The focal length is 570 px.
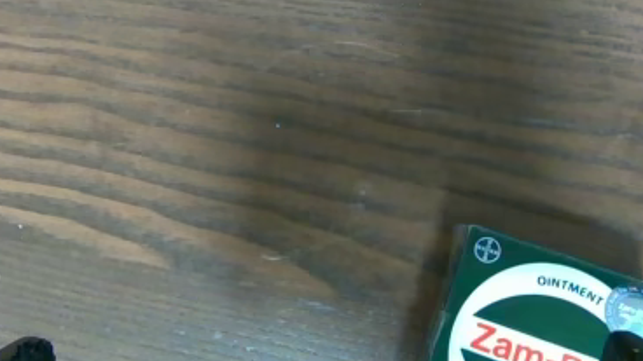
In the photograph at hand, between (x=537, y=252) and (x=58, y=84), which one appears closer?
(x=537, y=252)

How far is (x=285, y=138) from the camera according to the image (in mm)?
208

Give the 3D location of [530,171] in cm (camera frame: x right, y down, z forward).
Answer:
(7.3, -0.3, 19.8)

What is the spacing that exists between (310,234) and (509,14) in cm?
10.9

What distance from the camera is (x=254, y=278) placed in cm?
20.0

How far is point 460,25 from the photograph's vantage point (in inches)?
8.27

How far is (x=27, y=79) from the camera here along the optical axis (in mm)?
222

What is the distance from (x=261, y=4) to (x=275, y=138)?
5.5cm

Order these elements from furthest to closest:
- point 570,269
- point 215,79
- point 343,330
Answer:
point 215,79 → point 343,330 → point 570,269

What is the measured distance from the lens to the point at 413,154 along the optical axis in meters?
0.203

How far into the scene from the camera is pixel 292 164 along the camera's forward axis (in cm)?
20.6

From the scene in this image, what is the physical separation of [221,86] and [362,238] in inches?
3.07

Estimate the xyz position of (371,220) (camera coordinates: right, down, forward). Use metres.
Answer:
(0.017, 0.014, 0.200)

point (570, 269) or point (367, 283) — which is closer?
point (570, 269)

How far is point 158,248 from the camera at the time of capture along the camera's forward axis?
20.5cm

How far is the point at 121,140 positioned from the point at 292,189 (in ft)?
0.225

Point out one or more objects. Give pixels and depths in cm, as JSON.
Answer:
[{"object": "green ointment box", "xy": [537, 358], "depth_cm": 16.3}]

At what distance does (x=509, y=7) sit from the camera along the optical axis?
0.688ft
